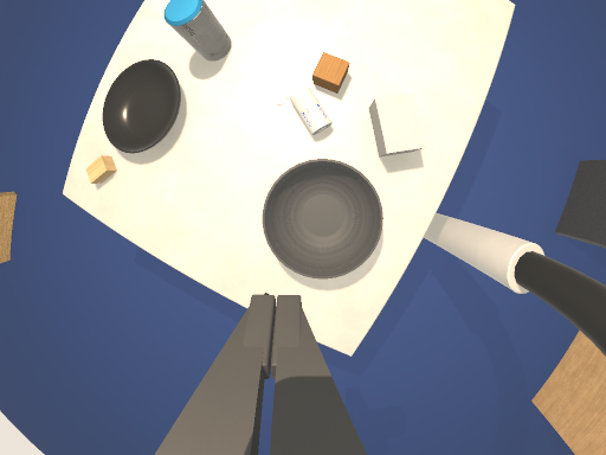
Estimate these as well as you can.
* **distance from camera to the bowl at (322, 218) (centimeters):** 42.6
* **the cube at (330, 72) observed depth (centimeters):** 36.1
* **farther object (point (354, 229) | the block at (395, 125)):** point (354, 229)
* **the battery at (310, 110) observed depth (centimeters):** 37.7
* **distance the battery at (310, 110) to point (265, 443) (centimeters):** 191.8
